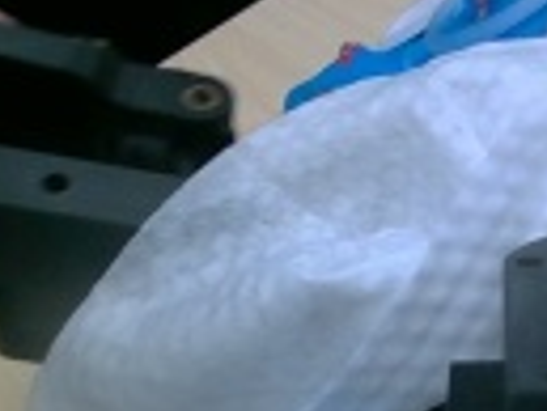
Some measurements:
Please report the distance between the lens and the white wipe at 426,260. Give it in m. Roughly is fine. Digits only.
0.10
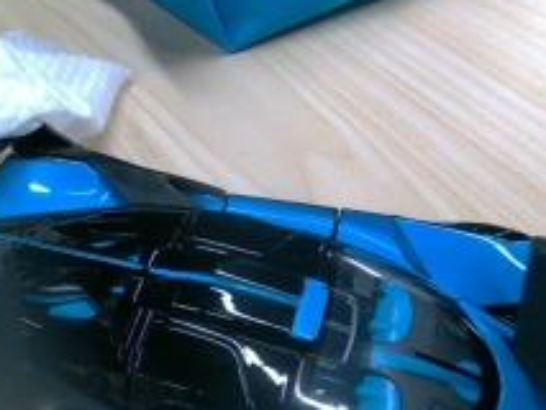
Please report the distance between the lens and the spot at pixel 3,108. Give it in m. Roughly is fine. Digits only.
0.12
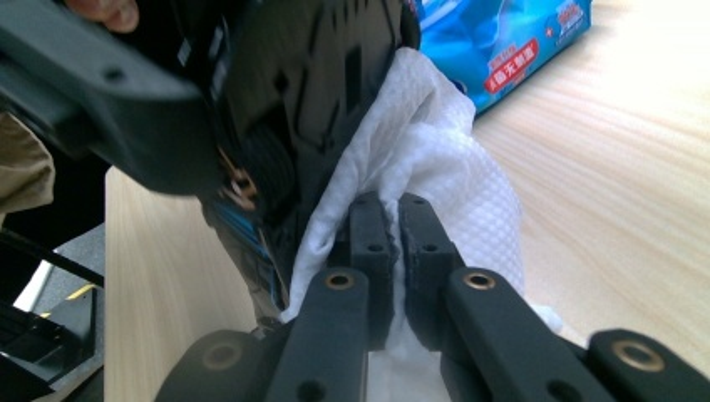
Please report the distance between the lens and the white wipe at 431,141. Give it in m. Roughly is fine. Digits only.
0.12
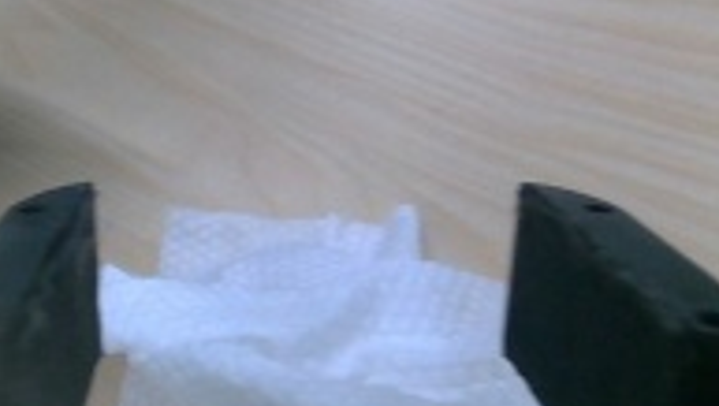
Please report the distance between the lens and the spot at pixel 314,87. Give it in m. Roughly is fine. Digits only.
0.24
